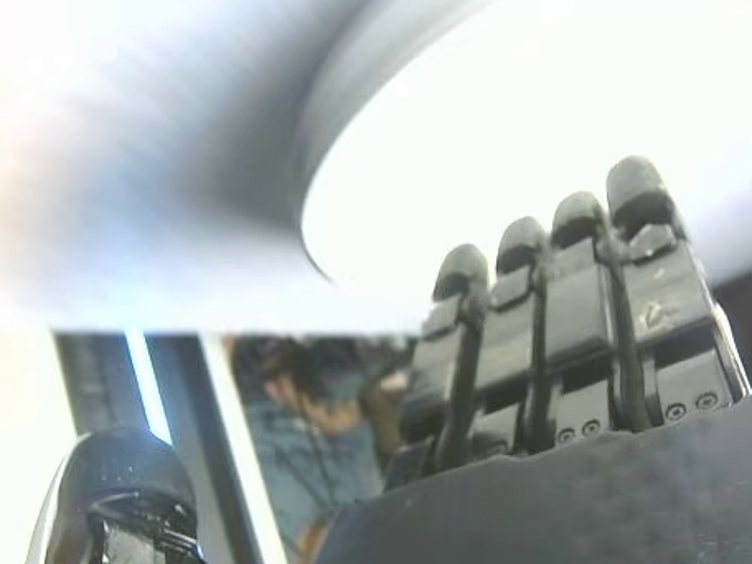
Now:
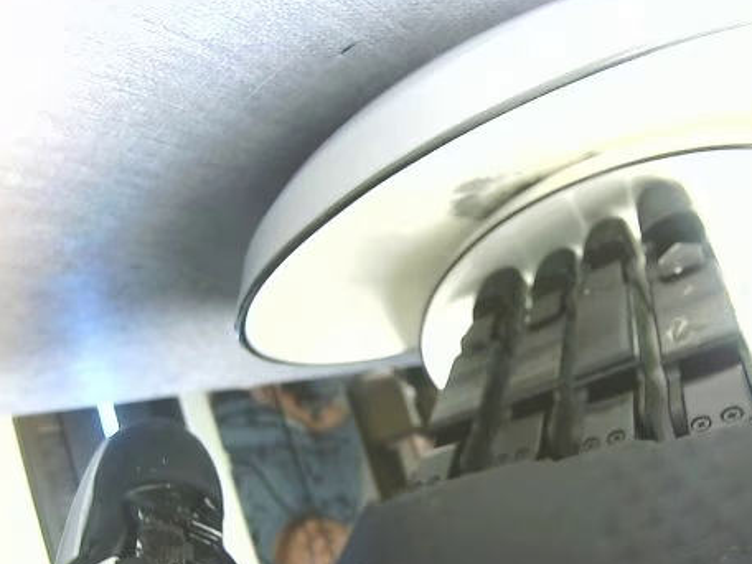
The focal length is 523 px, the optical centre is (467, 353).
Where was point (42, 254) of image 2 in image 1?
[111, 155]
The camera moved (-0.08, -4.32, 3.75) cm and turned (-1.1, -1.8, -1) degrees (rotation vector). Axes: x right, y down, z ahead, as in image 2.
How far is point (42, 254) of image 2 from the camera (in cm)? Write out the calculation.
Same point in image 1: (111, 155)
Lens distortion: too large to triangulate
Estimated depth ~ 12.6 cm
